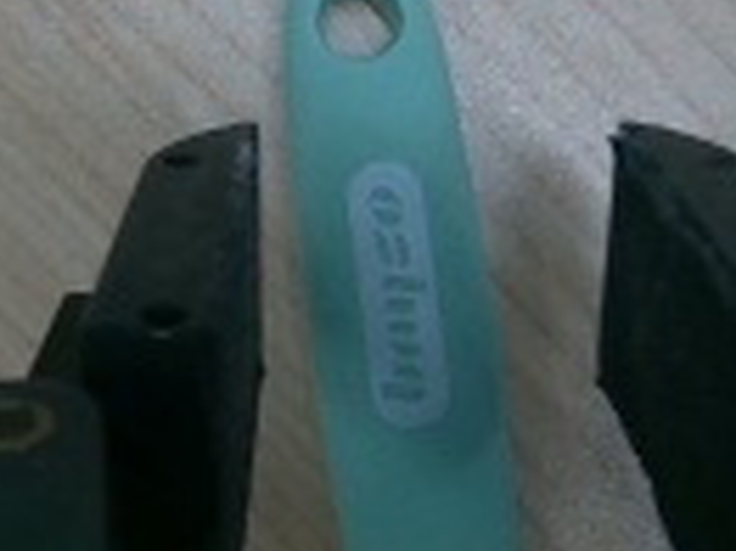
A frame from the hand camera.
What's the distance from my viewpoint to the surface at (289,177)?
~4.8 in
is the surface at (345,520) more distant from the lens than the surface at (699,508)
yep
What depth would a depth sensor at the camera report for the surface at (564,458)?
~4.9 in
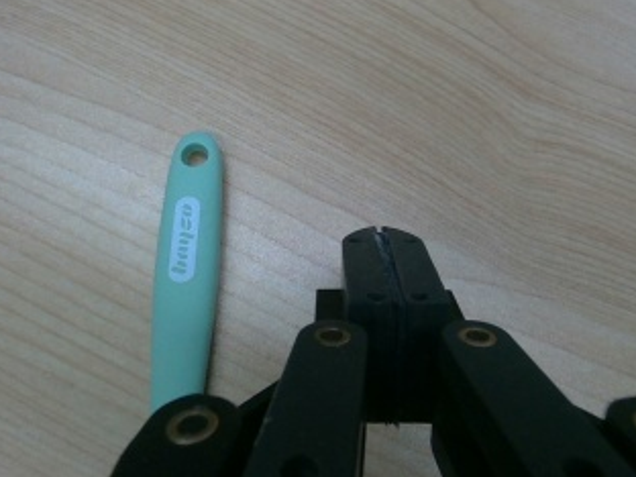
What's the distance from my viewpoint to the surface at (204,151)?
~5.4 in
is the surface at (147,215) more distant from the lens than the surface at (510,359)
yep
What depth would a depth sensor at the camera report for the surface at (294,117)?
~5.7 in
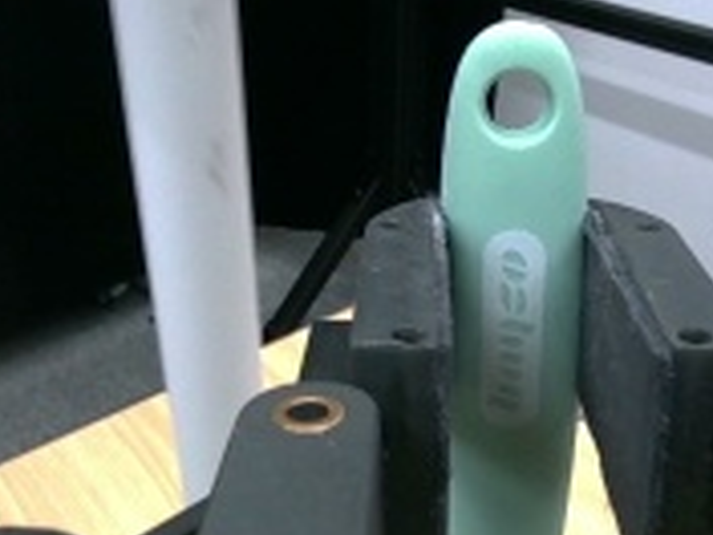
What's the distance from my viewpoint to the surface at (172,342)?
~6.6 in
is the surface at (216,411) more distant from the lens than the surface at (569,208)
yep
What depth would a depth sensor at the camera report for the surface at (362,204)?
~67.6 in
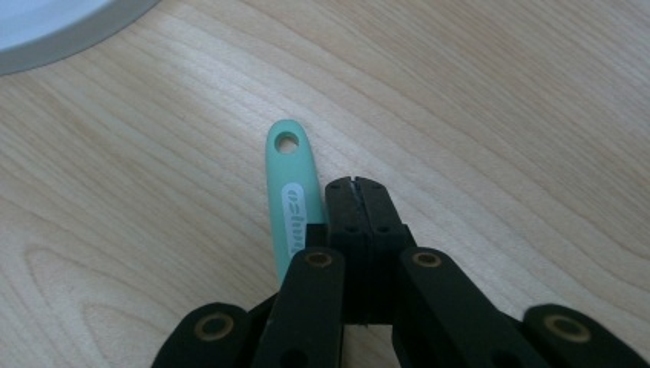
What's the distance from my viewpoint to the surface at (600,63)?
~4.7 in
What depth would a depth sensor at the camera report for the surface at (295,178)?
~3.7 in
